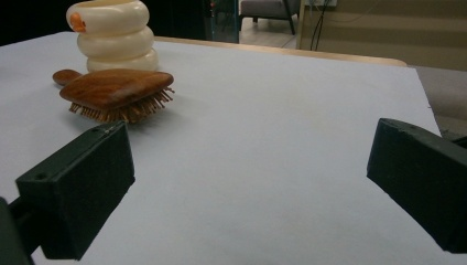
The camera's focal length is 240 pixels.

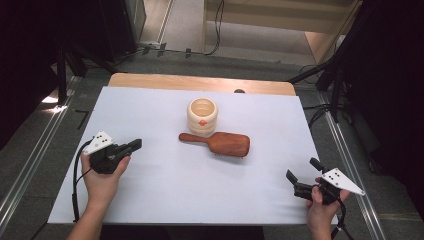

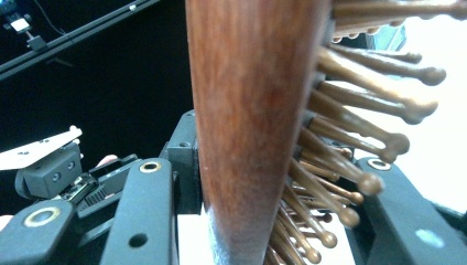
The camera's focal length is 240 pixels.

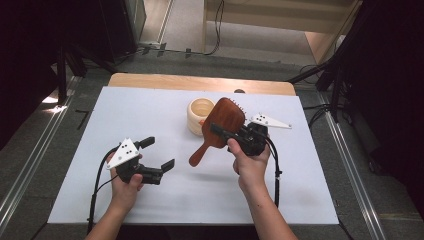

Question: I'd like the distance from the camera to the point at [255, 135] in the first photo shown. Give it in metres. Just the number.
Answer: 0.230

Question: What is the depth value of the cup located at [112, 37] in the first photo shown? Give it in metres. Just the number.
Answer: 0.306

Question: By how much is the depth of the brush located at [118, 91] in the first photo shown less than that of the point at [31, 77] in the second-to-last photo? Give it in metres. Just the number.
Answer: 0.714

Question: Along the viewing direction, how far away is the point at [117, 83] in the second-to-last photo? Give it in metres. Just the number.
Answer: 1.085

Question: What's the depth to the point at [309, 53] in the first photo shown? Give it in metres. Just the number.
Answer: 0.473

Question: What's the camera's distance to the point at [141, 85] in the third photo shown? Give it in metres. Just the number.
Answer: 1.136

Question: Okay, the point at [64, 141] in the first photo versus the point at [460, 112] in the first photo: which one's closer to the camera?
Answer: point at [64, 141] in the first photo

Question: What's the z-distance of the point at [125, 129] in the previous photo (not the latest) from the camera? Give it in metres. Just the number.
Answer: 1.165

